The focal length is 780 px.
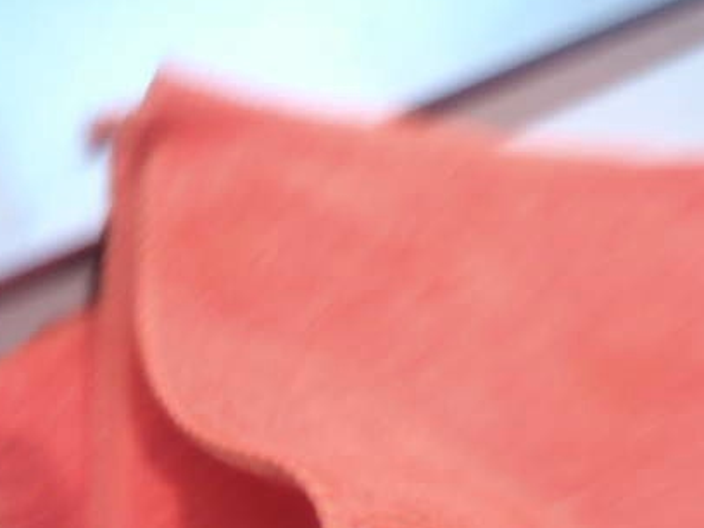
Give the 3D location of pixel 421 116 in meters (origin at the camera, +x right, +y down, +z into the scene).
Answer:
(0.017, -0.035, 0.189)

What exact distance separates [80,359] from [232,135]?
0.167ft

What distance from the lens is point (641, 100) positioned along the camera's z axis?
0.217 m

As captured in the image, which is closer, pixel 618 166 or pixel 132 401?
pixel 132 401

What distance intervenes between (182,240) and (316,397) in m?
0.039

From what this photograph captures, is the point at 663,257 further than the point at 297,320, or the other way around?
the point at 663,257

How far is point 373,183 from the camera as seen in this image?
160mm

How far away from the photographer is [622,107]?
21.5 cm

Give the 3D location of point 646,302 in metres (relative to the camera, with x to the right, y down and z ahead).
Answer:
(0.069, 0.009, 0.178)

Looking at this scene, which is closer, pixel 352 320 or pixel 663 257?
pixel 352 320

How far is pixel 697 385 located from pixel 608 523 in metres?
0.043

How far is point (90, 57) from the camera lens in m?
0.165

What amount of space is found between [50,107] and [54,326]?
0.143ft

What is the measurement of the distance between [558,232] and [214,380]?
8.2 centimetres

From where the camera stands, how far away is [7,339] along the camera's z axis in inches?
6.51

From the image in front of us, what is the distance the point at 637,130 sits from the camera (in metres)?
0.214

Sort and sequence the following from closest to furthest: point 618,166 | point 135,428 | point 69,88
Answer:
point 135,428 → point 69,88 → point 618,166

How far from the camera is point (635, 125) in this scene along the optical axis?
0.704 feet

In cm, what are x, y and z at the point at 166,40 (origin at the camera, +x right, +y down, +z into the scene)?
(-3.8, -4.6, 17.0)

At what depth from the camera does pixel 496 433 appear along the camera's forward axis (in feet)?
0.514

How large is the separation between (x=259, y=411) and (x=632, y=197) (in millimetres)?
102

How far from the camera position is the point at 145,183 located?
0.503 feet

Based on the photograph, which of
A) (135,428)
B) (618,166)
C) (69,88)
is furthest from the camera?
(618,166)
